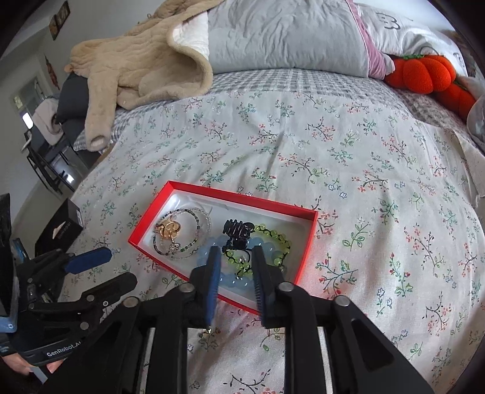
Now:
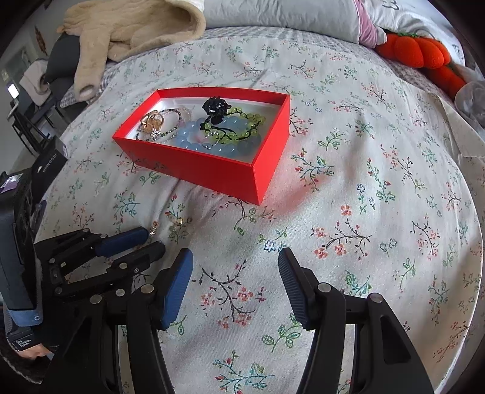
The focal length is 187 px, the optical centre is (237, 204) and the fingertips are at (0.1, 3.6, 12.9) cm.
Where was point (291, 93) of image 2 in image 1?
[313, 174]
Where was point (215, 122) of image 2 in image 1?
[237, 247]
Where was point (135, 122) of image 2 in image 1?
[149, 222]
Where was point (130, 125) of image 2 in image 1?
[145, 227]
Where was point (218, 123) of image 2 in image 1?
[241, 249]
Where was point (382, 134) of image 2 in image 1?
[406, 211]
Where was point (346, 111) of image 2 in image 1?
[371, 189]
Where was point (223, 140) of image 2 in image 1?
[248, 272]
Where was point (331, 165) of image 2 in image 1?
[354, 269]
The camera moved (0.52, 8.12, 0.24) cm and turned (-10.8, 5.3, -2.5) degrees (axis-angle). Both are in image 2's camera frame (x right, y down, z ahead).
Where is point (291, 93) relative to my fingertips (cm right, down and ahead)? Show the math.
Same point in image 1: (313, 174)
Lens distortion: too large to triangulate
Depth ≈ 23.3 cm
Right of the camera ≈ 8.0 cm
Down from the camera ≈ -16.4 cm
From the fingertips = (right, down, depth) − fingertips = (8.0, -16.4, 23.3) − (0.1, 3.6, 12.9) = (7.9, -20.0, 10.4) cm
Would closing now pinch that exact spot? no
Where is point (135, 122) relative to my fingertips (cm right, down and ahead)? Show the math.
Same point in image 1: (149, 222)
Lens distortion: too large to triangulate
Depth ≈ 19.5 cm
Right of the camera ≈ -12.9 cm
Down from the camera ≈ -10.4 cm
From the fingertips = (right, down, depth) − fingertips = (-12.9, -10.4, 19.5) − (0.1, 3.6, 12.9) = (-13.0, -14.0, 6.6) cm
Would closing now pinch that exact spot? no
